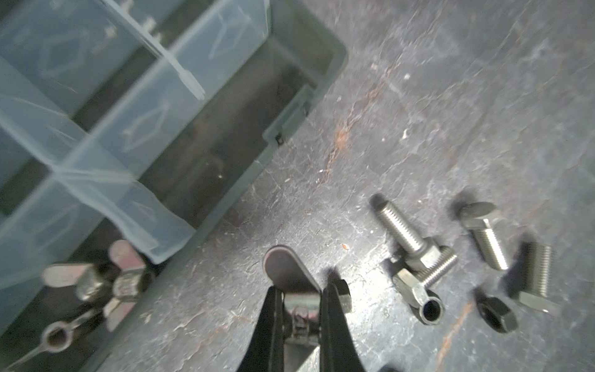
The spot at pixel x=416, y=299 further away than the spot at pixel x=385, y=171? Write 1 for yes and 0 for no.
Answer: 0
distance from the spot at pixel x=385, y=171 to the spot at pixel x=331, y=212?
Answer: It's about 2.2 inches.
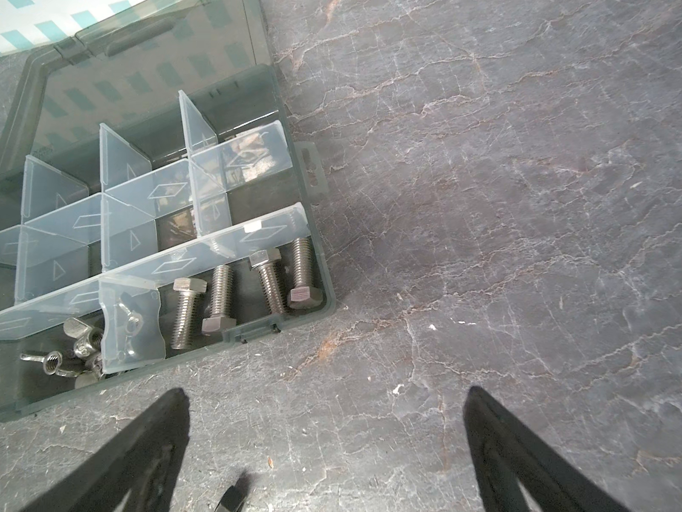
The spot at pixel x=535, y=428 further away than the spot at pixel x=33, y=417? Write 1 for yes and 0 for no.
Answer: 0
distance from the spot at pixel x=428, y=152 to the spot at pixel x=398, y=368?
Answer: It's about 6.4 inches.
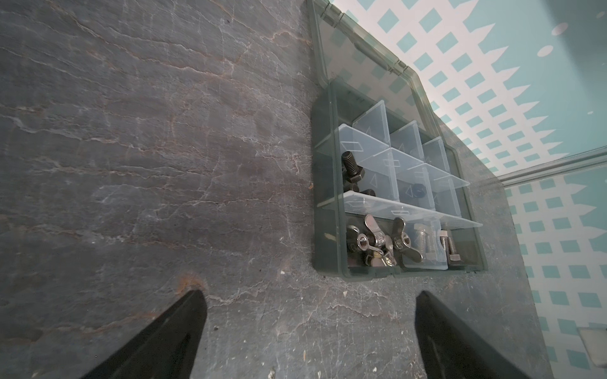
The spot at pixel x=538, y=72 further away than the spot at pixel x=156, y=262? Write 1 for yes and 0 for no.
Answer: 1
distance from the spot at pixel x=321, y=33 to the spot at pixel x=428, y=127?
Answer: It's about 10.8 inches.
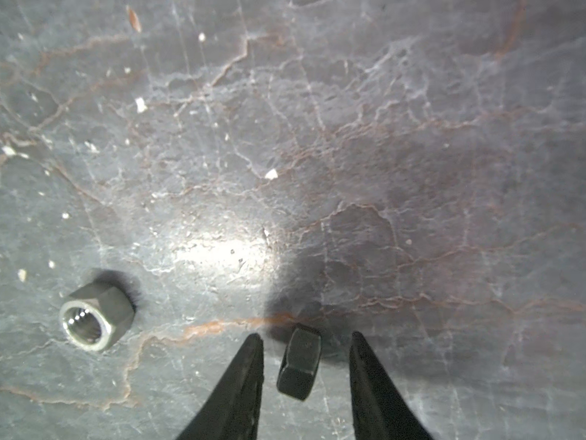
The spot at pixel x=155, y=232 further away than the spot at pixel x=400, y=88? Write 1 for yes and 0 for no.
Answer: 1
distance from the spot at pixel x=155, y=232 to the spot at pixel x=58, y=134?
Answer: It's about 2.0 inches.
